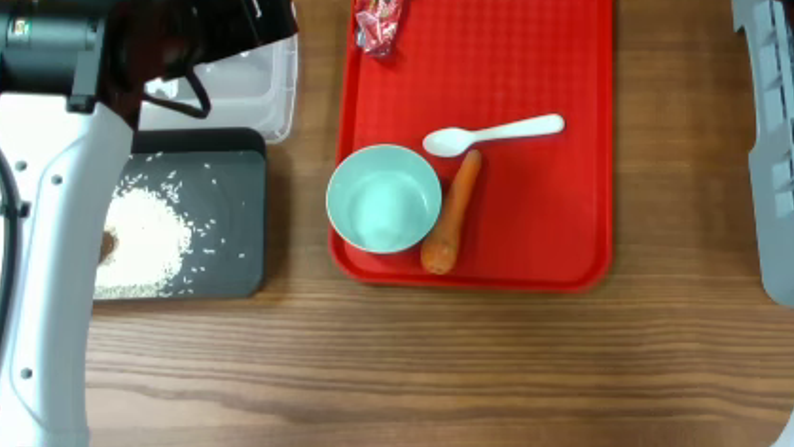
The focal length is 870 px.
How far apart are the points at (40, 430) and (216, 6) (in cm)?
32.4
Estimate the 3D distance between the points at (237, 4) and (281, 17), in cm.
3.3
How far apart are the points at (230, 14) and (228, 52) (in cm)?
2.6
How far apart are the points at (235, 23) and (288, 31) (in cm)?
3.8
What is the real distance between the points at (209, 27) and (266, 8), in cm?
4.7
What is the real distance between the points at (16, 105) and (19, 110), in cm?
0.4
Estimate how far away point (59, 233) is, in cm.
41.5
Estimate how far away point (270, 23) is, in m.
0.622
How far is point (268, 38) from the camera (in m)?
0.625
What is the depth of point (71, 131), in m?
0.423
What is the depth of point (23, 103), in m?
0.426
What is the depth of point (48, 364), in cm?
40.3
